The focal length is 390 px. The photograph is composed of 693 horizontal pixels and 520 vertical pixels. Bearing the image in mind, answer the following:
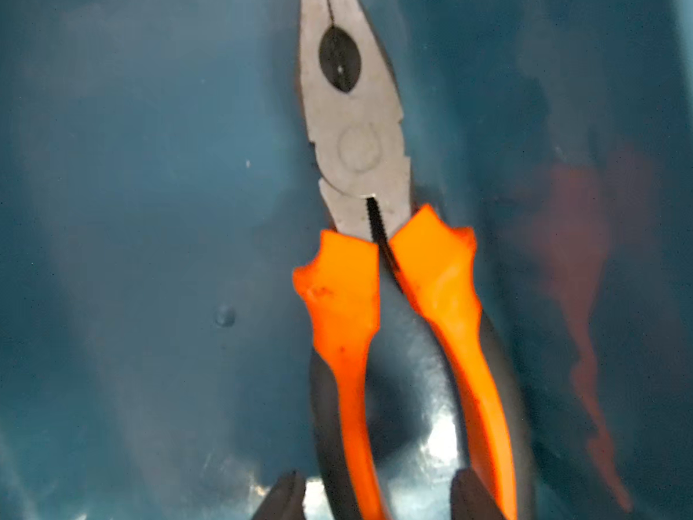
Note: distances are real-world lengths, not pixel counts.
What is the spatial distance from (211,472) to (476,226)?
0.096m

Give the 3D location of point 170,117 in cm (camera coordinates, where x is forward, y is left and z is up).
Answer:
(10.1, 4.3, 3.3)

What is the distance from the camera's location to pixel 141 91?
0.101 m

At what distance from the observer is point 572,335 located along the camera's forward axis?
2.97 inches

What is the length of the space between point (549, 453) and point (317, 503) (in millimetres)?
65

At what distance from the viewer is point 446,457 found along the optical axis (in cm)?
11.2

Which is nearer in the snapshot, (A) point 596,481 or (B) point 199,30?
(A) point 596,481

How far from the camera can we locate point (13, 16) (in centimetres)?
9.9

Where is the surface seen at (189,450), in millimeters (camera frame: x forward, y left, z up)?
(108, 43, -49)

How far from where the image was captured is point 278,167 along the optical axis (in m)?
0.104

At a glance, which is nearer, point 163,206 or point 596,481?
point 596,481

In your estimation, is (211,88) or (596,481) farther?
(211,88)

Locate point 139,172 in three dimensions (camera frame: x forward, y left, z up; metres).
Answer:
(0.102, 0.051, 0.020)

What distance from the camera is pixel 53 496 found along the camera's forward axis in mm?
108

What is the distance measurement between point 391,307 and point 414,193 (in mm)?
30

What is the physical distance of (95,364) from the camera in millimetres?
105

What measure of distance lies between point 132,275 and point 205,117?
4.2cm

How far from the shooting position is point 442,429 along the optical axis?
11.2cm

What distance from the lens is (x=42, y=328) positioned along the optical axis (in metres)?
0.104

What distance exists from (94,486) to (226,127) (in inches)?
3.79

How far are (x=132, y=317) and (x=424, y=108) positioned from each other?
0.302ft
